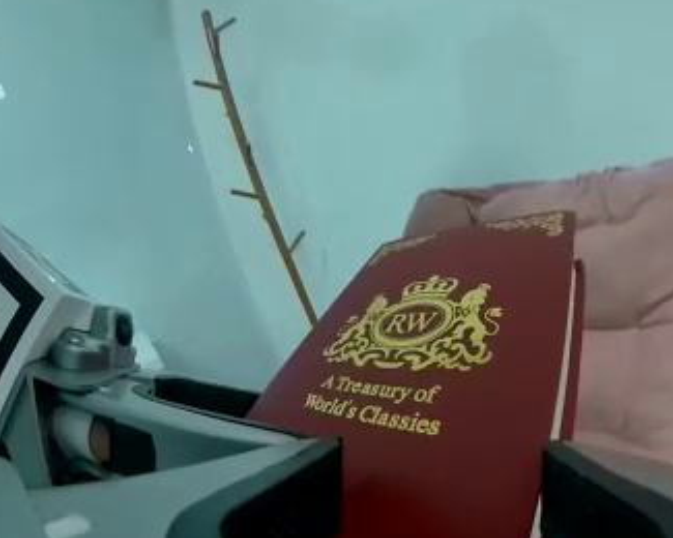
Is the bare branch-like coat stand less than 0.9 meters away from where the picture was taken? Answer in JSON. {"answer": false}
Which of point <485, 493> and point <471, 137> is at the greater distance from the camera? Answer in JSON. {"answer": "point <471, 137>"}
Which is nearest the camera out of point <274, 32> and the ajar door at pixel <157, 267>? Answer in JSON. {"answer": null}
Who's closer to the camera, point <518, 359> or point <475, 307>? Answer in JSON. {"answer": "point <518, 359>"}
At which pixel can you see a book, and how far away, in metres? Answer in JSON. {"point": [431, 458], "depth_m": 0.084}
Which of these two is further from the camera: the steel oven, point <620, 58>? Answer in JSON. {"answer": null}
